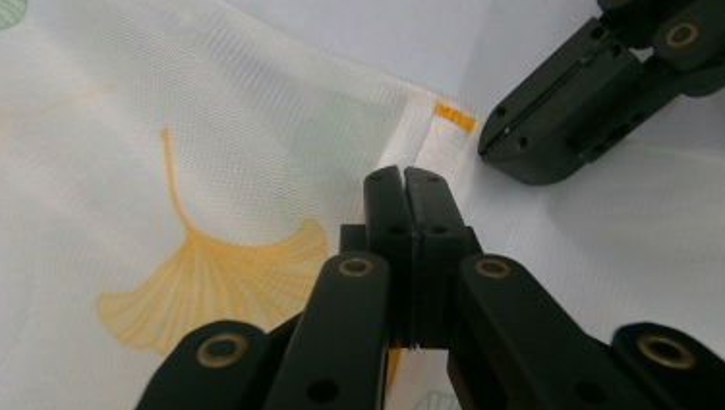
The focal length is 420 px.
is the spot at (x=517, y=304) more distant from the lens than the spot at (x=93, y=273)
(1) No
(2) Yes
1

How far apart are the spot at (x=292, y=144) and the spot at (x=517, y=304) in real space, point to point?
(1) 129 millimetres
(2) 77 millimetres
2

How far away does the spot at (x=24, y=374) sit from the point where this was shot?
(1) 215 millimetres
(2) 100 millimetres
2

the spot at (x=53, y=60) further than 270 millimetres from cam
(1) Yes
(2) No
2

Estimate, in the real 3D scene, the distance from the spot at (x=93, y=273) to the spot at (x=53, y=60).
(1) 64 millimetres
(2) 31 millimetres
1

